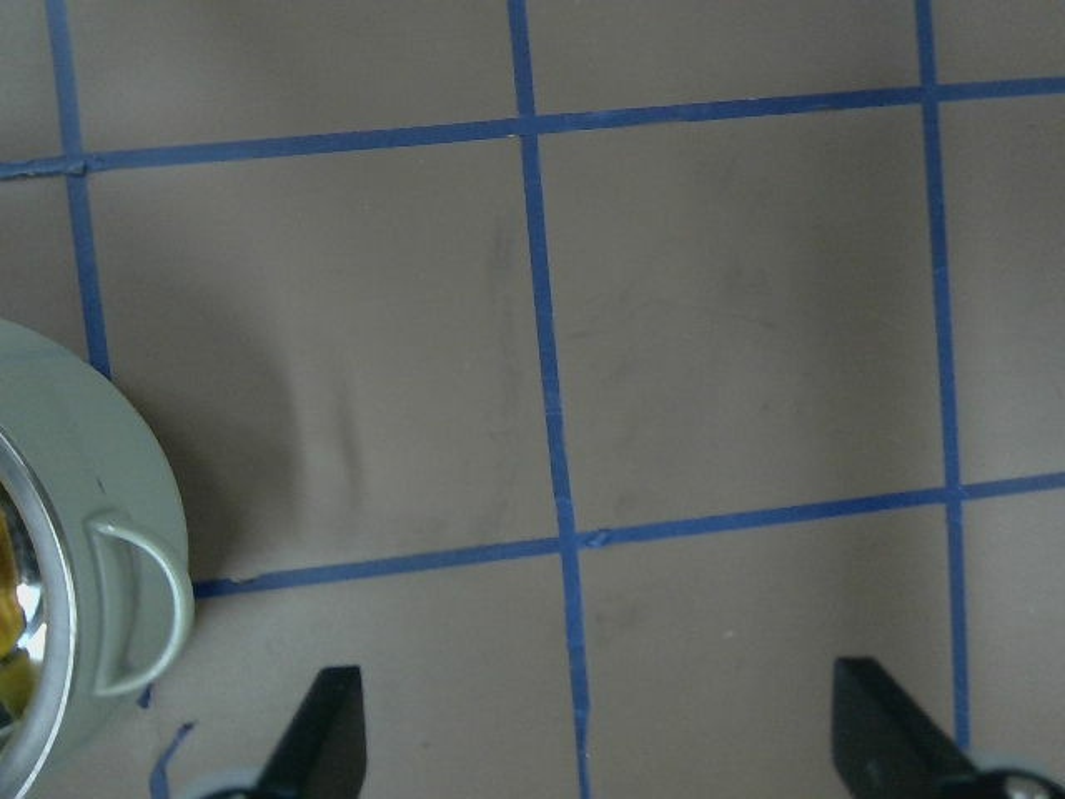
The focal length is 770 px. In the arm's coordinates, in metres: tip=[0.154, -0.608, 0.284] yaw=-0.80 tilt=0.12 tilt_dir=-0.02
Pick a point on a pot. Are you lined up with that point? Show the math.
Pot: at (94, 545)
Going straight down, the gripper lands at: (518, 496)
Offset right in the image ≈ -0.175 m
Offset up in the image ≈ 0.003 m
Image right, in the arm's axes = (cos(yaw), sin(yaw)) = (cos(-0.80), sin(-0.80)) = (0.697, -0.717)
Image up, in the arm's axes = (-sin(yaw), cos(yaw)) = (0.717, 0.697)
Move = offset right × image right + offset up × image up = -0.175 × (0.697, -0.717) + 0.003 × (0.717, 0.697) = (-0.120, 0.128) m
Target = tip + move = (0.154, -0.608) + (-0.120, 0.128) = (0.034, -0.480) m
Distance to move = √((-0.120)² + 0.128²) = 0.175 m
Lined up (within 0.02 m)? 0.175 ≥ 0.02, so no
